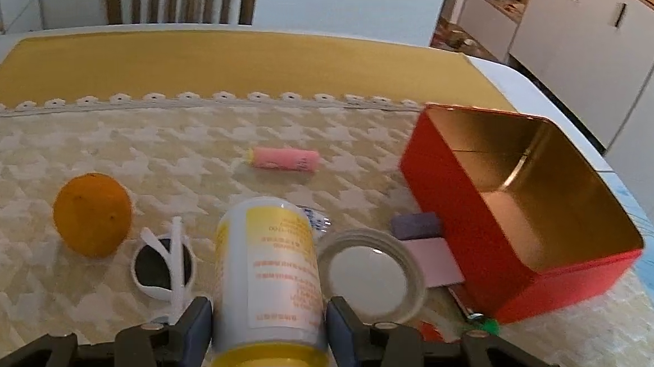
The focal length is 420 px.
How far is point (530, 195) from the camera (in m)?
0.397
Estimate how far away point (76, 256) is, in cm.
26.8
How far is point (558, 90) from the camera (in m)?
1.968
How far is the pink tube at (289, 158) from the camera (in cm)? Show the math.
Real size ≈ 5.9 cm
Edge pixels: (248, 156), (319, 161)
Apparent size = √((319 - 248)² + (161 - 156)²) = 71 px
Distance from the camera = focal length × real size / apparent size = 420 × 5.9 / 71 = 34.9 cm
